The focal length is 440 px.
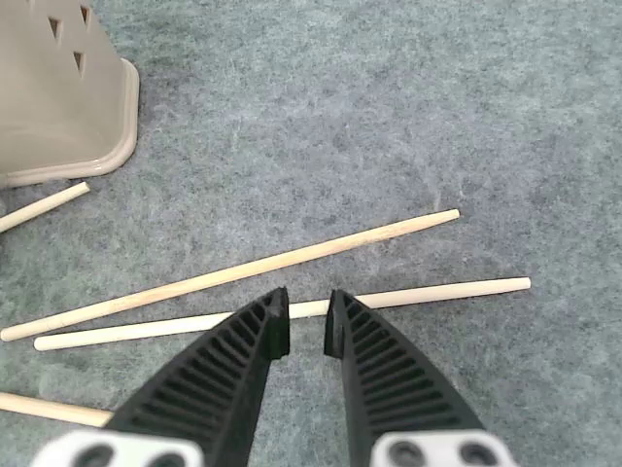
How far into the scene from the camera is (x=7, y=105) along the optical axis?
0.530 feet

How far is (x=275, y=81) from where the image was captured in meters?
0.223

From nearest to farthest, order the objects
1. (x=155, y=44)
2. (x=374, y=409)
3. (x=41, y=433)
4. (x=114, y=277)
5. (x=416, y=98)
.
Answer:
(x=374, y=409)
(x=41, y=433)
(x=114, y=277)
(x=416, y=98)
(x=155, y=44)

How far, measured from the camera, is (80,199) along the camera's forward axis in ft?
0.659

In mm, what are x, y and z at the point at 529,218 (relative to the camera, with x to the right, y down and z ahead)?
(87, -7, 184)

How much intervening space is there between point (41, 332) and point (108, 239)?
4.4 centimetres

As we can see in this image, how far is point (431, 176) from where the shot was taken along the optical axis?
0.637 ft

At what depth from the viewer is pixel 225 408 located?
0.085 meters

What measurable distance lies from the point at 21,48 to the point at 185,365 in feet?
0.414

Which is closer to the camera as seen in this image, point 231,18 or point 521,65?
point 521,65

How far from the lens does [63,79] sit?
0.166m

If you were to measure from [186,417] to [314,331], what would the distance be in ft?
0.302

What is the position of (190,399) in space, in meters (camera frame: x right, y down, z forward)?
(-0.025, 0.032, 0.085)

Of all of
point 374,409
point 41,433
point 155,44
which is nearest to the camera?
point 374,409

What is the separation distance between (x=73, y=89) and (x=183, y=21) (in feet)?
0.318

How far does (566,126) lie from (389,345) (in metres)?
0.153

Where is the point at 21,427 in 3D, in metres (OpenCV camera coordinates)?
(-0.111, 0.071, 0.162)

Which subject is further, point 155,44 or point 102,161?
point 155,44

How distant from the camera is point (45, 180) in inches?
8.02

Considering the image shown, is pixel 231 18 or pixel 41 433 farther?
pixel 231 18

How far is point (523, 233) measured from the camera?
18.1 centimetres

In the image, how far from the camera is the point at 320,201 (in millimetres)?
193

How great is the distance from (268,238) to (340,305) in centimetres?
7.2
